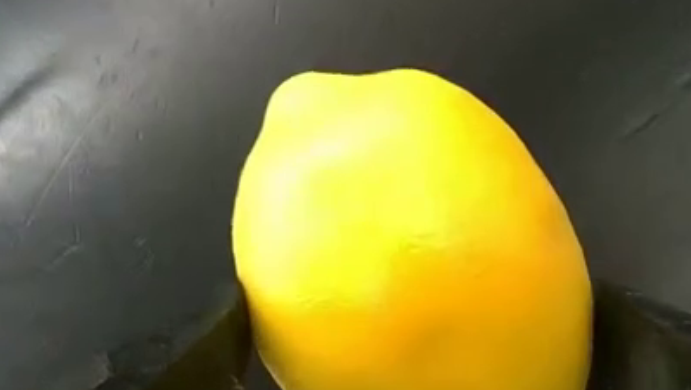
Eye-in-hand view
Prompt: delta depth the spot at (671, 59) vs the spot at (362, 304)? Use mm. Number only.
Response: 42

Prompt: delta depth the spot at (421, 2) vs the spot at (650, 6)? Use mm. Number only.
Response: 23

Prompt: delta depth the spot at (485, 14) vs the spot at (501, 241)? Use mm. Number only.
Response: 61

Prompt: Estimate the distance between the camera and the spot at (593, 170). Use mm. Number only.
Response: 131

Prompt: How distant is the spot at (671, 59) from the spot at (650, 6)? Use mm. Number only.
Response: 15

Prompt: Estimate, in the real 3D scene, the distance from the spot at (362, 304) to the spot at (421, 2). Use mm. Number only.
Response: 101

